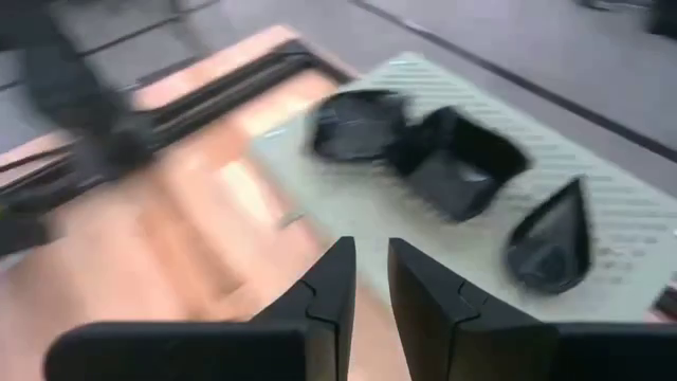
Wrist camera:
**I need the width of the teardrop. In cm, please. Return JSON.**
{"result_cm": 6.2}

